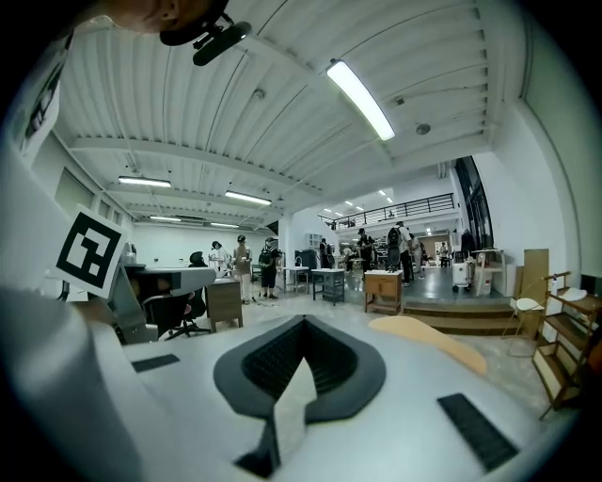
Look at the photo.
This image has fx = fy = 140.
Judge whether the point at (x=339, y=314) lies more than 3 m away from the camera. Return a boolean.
false
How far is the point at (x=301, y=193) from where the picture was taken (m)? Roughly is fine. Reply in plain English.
About 3.9 m.
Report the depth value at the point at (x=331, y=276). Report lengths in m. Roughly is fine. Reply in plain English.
The point at (x=331, y=276) sits about 3.1 m away.
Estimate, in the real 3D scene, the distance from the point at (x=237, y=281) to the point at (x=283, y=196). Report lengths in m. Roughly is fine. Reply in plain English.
Just about 2.9 m.
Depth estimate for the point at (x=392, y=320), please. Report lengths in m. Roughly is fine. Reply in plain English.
The depth is 1.1 m.
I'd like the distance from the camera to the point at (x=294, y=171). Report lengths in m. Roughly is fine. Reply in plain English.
2.9 m, roughly.
